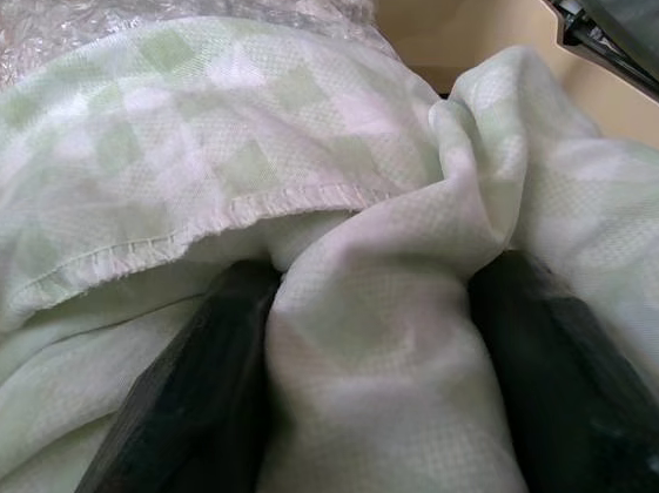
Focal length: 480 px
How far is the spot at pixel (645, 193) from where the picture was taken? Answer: about 8.3 centimeters
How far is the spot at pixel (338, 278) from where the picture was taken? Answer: about 6.9 centimeters
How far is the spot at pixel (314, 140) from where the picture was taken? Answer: about 9.2 centimeters
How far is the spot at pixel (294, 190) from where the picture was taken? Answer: about 8.0 centimeters
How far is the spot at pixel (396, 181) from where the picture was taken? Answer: about 8.6 centimeters
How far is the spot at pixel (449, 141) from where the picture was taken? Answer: about 8.7 centimeters
